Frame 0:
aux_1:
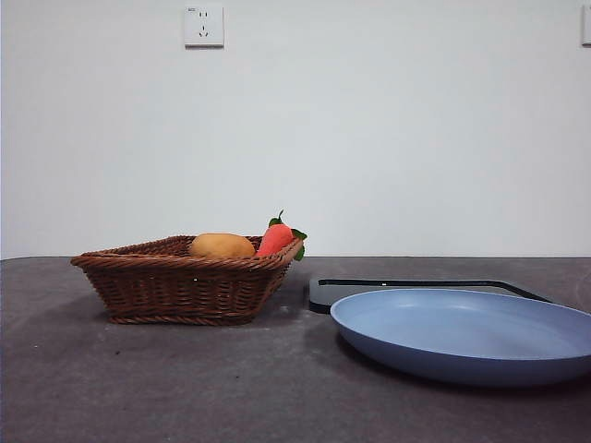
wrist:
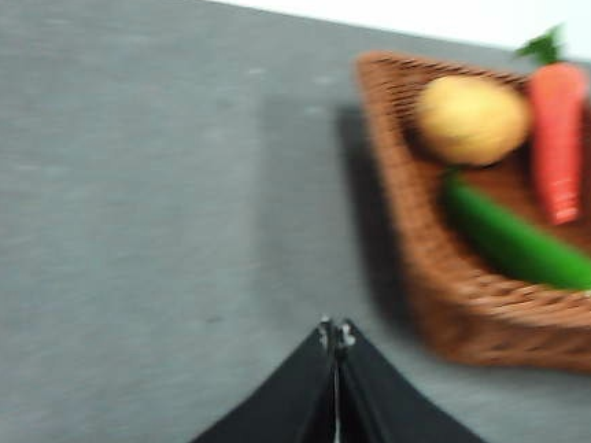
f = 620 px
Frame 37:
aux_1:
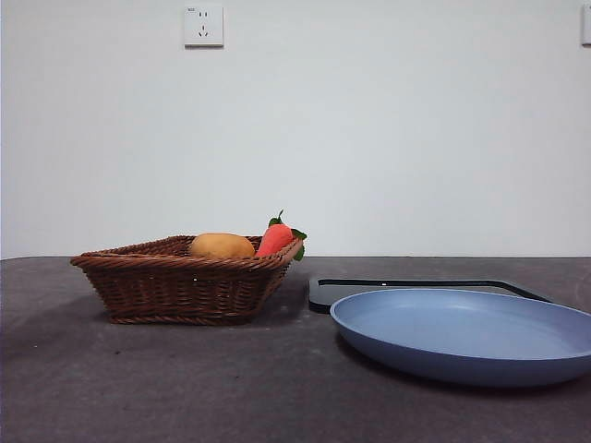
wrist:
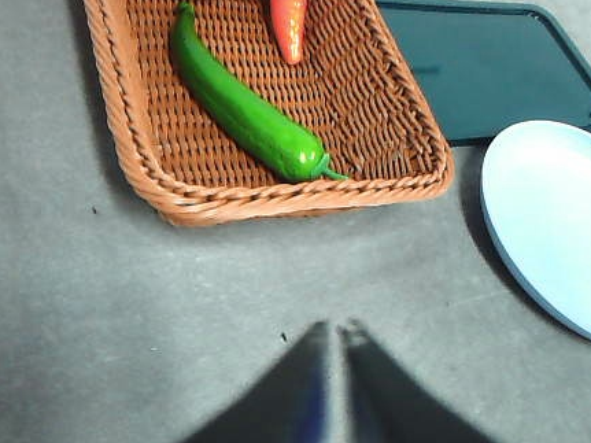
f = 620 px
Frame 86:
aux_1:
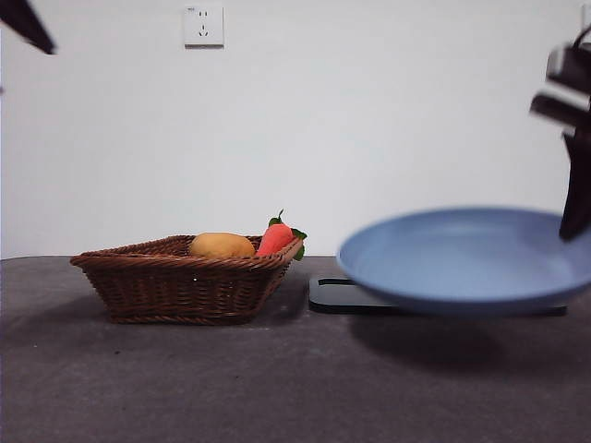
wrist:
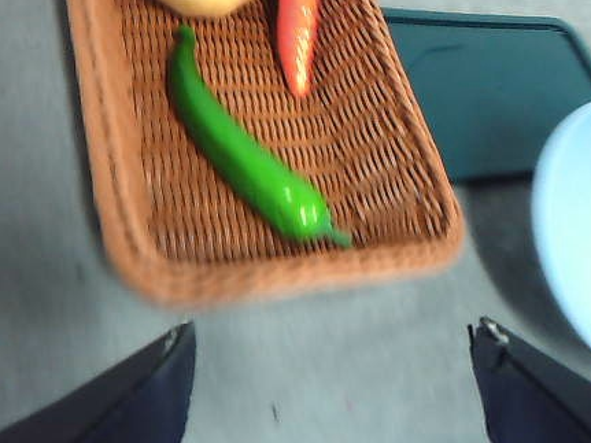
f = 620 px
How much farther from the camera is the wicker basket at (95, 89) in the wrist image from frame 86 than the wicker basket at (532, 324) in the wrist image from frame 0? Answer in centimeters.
5.7 cm.

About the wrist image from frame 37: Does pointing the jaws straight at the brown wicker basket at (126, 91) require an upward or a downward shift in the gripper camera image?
Up.

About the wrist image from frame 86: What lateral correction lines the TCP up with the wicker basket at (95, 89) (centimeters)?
Left by 12.0 cm.

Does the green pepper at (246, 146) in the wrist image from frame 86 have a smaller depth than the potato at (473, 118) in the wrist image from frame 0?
Yep.

